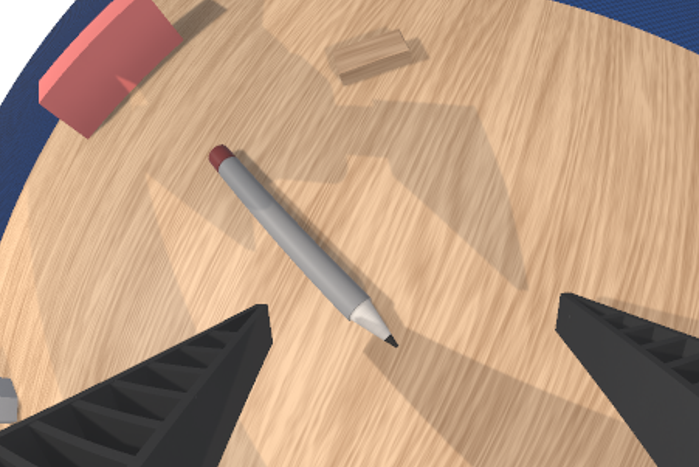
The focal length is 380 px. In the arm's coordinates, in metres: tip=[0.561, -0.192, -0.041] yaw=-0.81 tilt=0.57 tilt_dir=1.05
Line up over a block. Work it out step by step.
Block: at (371, 56)
Spot straight below the gripper: (425, 327)
Offset right in the image ≈ -0.017 m
Offset up in the image ≈ 0.120 m
Image right, in the arm's axes = (cos(yaw), sin(yaw)) = (cos(-0.81), sin(-0.81)) = (0.689, -0.724)
Image up, in the arm's axes = (-sin(yaw), cos(yaw)) = (0.724, 0.689)
Move = offset right · image right + offset up · image up = -0.017 · (0.689, -0.724) + 0.120 · (0.724, 0.689) = (0.075, 0.095) m
Target = tip + move = (0.561, -0.192) + (0.075, 0.095) = (0.636, -0.097) m
Distance to move = √(0.075² + 0.095²) = 0.121 m
Lined up already (within 0.02 m)? 0.121 ≥ 0.02, so no
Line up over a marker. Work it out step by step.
Marker: at (299, 245)
Spot straight below the gripper: (425, 327)
Offset right in the image ≈ -0.044 m
Offset up in the image ≈ 0.031 m
Image right, in the arm's axes = (cos(yaw), sin(yaw)) = (cos(-0.81), sin(-0.81)) = (0.689, -0.724)
Image up, in the arm's axes = (-sin(yaw), cos(yaw)) = (0.724, 0.689)
Move = offset right · image right + offset up · image up = -0.044 · (0.689, -0.724) + 0.031 · (0.724, 0.689) = (-0.008, 0.053) m
Target = tip + move = (0.561, -0.192) + (-0.008, 0.053) = (0.553, -0.139) m
Distance to move = √((-0.008)² + 0.053²) = 0.054 m
Lined up already (within 0.02 m)? 0.054 ≥ 0.02, so no
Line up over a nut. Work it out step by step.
Nut: at (5, 399)
Spot straight below the gripper: (425, 327)
Offset right in the image ≈ -0.276 m
Offset up in the image ≈ -0.070 m
Image right, in the arm's axes = (cos(yaw), sin(yaw)) = (cos(-0.81), sin(-0.81)) = (0.689, -0.724)
Image up, in the arm's axes = (-sin(yaw), cos(yaw)) = (0.724, 0.689)
Move = offset right · image right + offset up · image up = -0.276 · (0.689, -0.724) + (-0.070) · (0.724, 0.689) = (-0.241, 0.152) m
Target = tip + move = (0.561, -0.192) + (-0.241, 0.152) = (0.320, -0.040) m
Distance to move = √((-0.241)² + 0.152²) = 0.285 m
Lined up already (within 0.02 m)? 0.285 ≥ 0.02, so no
